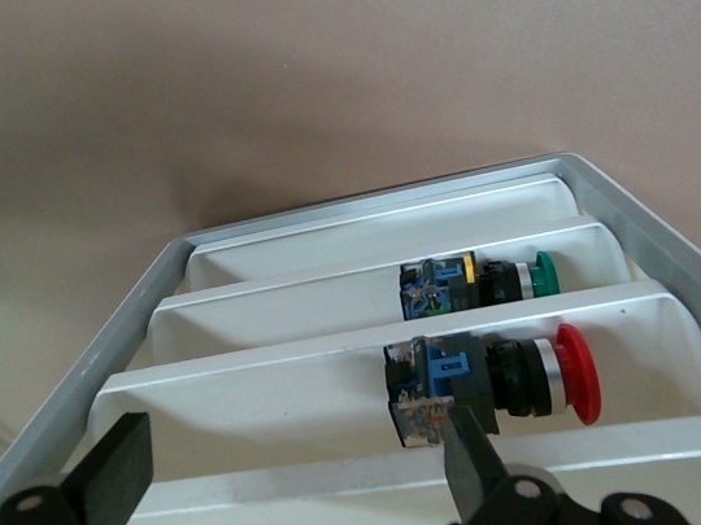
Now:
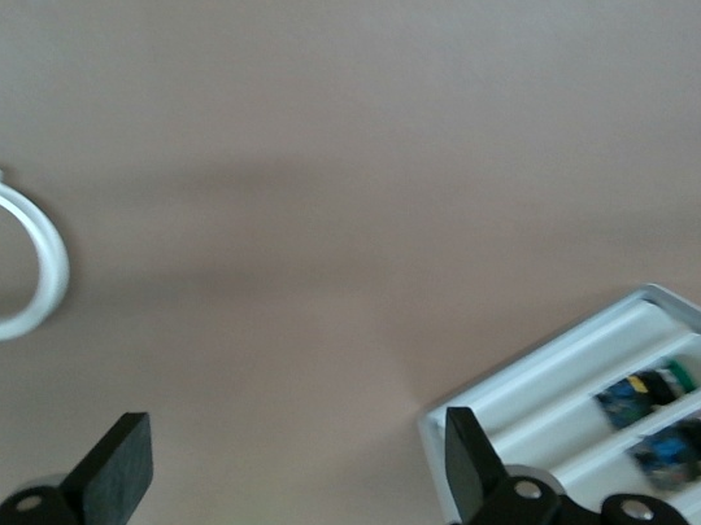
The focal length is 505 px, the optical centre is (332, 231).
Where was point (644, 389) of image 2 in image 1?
[472, 279]
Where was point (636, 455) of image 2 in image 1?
[387, 362]
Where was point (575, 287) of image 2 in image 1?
[460, 118]
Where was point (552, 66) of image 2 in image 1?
out of view
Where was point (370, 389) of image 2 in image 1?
[114, 173]
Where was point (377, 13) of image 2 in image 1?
out of view
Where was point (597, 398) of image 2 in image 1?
[401, 275]
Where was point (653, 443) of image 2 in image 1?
[430, 354]
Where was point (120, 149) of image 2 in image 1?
out of view
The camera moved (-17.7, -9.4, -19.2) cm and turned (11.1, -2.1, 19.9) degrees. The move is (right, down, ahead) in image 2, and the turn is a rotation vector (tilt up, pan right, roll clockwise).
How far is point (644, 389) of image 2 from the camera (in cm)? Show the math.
In image 1: (472, 279)
Lens distortion: small
Corrected for the turn = (472, 279) rotated by (-11.1, 2.1, -19.9) degrees = (522, 323)
Disparity in x = 522 - 644 = -122 px
Pixels from centre = 522 - 332 = 190 px
Depth = (focal length * move right - pixels from centre * move ahead) / disparity = (505 * (-17.7) - 190 * (-19.2)) / (-122) = (-8938.5 - (-3648)) / (-122) = -5290.5 / (-122) = 43.4 cm
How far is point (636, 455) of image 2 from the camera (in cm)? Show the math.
In image 1: (387, 362)
Lens distortion: small
Corrected for the turn = (387, 362) rotated by (-11.1, 2.1, -19.9) degrees = (472, 440)
Disparity in x = 472 - 636 = -164 px
Pixels from centre = 472 - 332 = 140 px
Depth = (focal length * move right - pixels from centre * move ahead) / disparity = (505 * (-17.7) - 140 * (-19.2)) / (-164) = (-8938.5 - (-2688)) / (-164) = -6250.5 / (-164) = 38.1 cm
